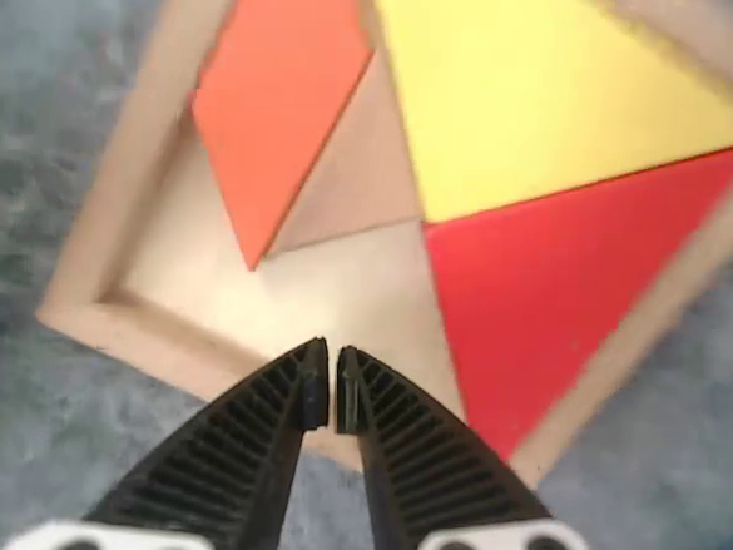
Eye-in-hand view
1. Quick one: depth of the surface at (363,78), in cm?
Estimated at 10.9 cm.
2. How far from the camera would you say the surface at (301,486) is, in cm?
It's 14.9 cm away.
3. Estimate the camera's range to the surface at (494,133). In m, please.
Around 0.111 m.
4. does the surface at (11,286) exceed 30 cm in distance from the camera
No.
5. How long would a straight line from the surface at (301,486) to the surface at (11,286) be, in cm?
Estimated: 8.5 cm.
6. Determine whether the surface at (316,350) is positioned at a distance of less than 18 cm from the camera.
Yes.
